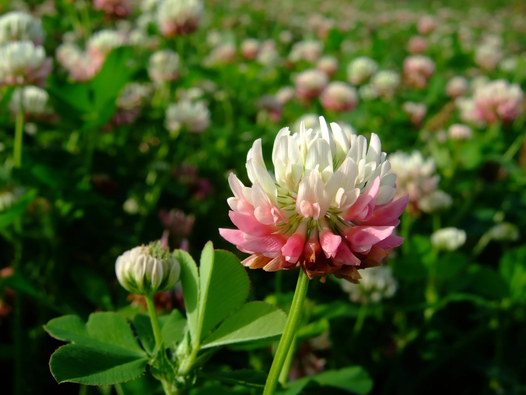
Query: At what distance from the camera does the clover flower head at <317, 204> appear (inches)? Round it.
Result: 4 inches
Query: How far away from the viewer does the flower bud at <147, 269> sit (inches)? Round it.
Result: 4 inches
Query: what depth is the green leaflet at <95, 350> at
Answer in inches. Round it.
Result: 4 inches
